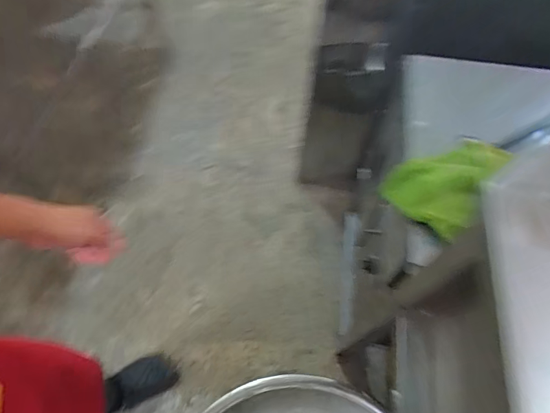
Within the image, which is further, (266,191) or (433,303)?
(266,191)

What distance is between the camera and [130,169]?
1361 mm

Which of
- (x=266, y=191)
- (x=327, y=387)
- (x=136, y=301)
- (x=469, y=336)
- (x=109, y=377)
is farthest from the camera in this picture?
(x=266, y=191)

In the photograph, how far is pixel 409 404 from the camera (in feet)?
1.60

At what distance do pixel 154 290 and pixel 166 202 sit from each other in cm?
30.8

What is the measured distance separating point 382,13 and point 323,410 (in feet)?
4.09

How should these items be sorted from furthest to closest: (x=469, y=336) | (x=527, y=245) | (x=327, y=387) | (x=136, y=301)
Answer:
(x=136, y=301), (x=327, y=387), (x=469, y=336), (x=527, y=245)

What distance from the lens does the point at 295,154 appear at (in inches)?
55.24

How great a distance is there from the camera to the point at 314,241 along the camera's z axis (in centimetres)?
123.5

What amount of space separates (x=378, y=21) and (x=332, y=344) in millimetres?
1082

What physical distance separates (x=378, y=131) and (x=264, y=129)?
1.709ft

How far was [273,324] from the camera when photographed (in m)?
1.11

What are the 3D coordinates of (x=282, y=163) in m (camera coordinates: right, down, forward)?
(0.028, -0.160, 1.373)

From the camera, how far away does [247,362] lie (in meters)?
1.07

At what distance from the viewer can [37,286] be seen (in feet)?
3.49

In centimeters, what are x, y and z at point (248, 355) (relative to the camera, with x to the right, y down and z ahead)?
(-7.6, 43.4, 107.7)

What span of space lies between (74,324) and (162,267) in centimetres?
28.9

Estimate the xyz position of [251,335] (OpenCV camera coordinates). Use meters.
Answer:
(-0.070, 0.384, 1.101)

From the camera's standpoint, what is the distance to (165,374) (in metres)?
1.04

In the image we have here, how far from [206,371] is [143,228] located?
503mm

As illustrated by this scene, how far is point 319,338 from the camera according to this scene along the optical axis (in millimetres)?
1079

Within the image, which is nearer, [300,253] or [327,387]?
[327,387]
